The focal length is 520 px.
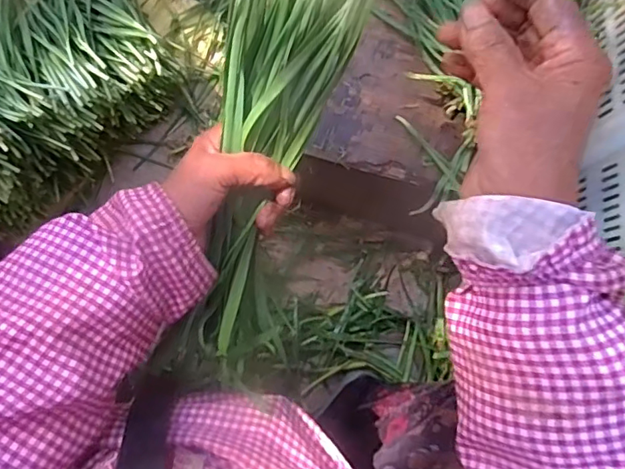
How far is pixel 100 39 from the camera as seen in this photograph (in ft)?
2.027

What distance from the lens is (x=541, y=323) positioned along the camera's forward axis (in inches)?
10.14

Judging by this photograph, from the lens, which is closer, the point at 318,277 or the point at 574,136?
the point at 574,136

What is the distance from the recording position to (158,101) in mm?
705

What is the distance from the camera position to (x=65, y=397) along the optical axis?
0.937 ft

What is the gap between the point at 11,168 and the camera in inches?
21.48

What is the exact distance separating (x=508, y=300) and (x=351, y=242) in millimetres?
480

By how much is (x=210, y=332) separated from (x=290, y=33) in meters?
0.213

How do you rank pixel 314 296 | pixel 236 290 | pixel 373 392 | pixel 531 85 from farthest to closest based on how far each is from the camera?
pixel 314 296, pixel 373 392, pixel 236 290, pixel 531 85

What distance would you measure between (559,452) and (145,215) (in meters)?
0.248

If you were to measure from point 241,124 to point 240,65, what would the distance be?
0.038m

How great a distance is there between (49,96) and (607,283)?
542 mm

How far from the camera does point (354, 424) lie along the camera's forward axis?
0.610m

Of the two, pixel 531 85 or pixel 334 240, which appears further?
pixel 334 240

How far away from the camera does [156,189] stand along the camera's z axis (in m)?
0.327

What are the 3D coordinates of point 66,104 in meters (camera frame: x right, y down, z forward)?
(-0.282, -0.148, 0.554)

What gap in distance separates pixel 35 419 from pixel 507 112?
30.0 cm

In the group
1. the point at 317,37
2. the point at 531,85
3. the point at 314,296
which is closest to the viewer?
the point at 531,85

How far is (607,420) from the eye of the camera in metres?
0.260

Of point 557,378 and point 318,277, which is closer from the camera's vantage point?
point 557,378

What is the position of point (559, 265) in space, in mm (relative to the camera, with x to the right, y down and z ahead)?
(110, 13, 251)

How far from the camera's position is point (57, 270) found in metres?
0.299

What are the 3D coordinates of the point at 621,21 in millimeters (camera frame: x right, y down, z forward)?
(322, -226, 568)
